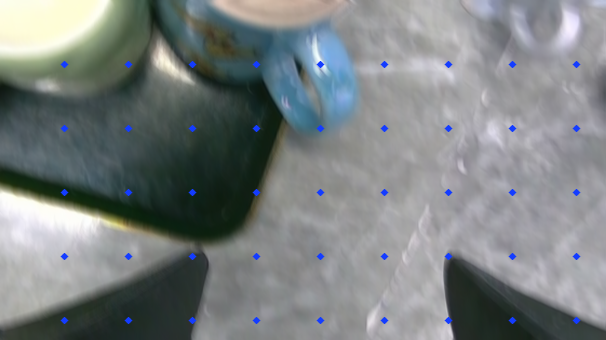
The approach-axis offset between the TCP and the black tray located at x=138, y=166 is 9.5 centimeters.
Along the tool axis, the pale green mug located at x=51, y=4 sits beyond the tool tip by 6.6 centimeters.
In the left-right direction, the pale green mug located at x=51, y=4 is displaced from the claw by 9.6 centimeters left.
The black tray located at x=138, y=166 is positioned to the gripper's left.
